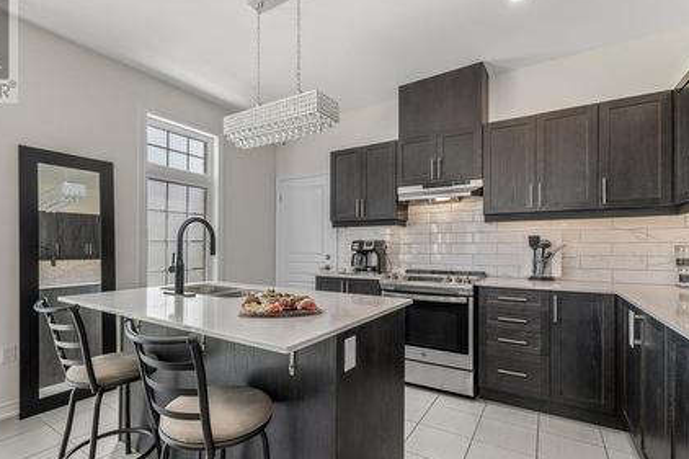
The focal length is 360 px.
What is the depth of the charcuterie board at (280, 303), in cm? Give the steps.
Edge pixels: (240, 308), (320, 308)
Real size ≈ 37.4 cm
Size in the image = 320 - 240 = 80 px
Distance from the camera = focal length * real size / size in the image = 360 * 37.4 / 80 = 168.3 cm
